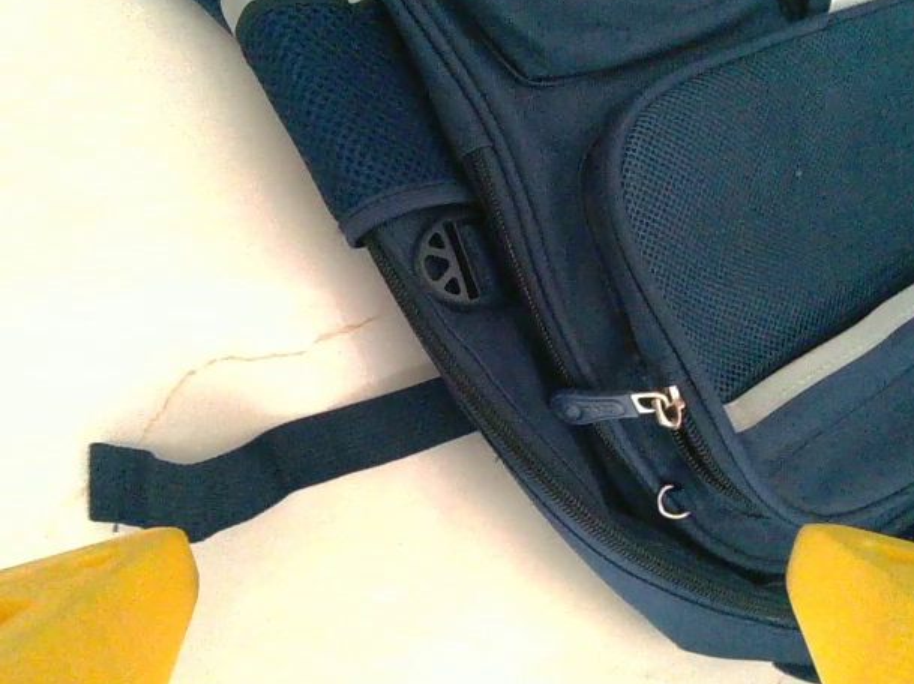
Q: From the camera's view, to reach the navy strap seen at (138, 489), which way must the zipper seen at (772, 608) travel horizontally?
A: left
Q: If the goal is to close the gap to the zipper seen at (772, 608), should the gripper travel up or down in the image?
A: down
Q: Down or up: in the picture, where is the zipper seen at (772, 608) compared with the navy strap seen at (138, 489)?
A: down
